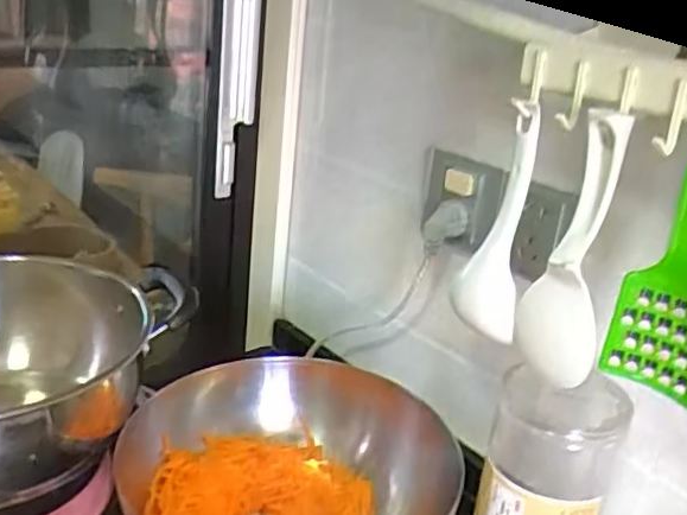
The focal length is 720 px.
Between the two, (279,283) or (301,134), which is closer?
(301,134)

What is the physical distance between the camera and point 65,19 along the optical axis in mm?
1560

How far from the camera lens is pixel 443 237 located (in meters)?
0.685

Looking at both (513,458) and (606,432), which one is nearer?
(606,432)

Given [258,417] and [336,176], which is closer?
[258,417]

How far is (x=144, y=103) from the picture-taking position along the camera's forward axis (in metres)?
1.454

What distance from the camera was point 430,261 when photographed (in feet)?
2.322

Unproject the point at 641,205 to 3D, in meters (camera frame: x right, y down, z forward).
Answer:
(0.225, -0.039, 0.555)

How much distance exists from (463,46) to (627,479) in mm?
405

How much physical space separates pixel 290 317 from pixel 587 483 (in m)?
0.462

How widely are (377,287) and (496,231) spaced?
0.869ft

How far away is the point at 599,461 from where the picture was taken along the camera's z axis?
56.0cm

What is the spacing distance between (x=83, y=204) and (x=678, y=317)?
1376mm

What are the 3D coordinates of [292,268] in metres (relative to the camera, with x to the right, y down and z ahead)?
(-0.066, 0.015, 0.934)

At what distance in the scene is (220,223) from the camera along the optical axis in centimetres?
100.2

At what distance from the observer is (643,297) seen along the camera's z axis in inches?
18.81

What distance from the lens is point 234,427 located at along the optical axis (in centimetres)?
68.2

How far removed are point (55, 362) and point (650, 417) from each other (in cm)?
54.3

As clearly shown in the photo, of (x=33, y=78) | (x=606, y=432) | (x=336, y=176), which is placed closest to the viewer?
(x=606, y=432)

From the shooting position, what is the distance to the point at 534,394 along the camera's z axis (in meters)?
0.602

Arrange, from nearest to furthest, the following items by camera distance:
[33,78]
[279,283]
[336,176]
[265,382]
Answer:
1. [265,382]
2. [336,176]
3. [279,283]
4. [33,78]

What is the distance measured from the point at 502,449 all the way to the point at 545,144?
0.811ft

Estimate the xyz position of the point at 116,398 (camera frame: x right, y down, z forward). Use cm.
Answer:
(-19.3, 11.9, 60.8)
